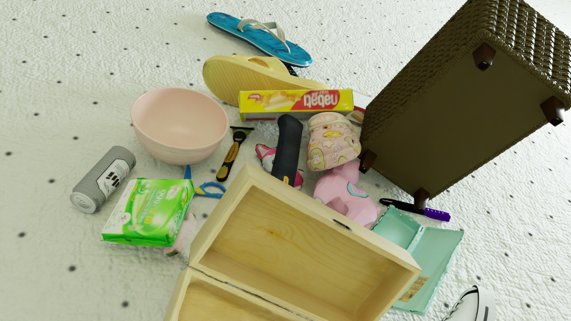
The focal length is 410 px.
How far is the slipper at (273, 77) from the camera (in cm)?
81.1
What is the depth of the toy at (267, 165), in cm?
70.3
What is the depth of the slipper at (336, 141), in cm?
71.4
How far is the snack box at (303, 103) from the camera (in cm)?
74.7
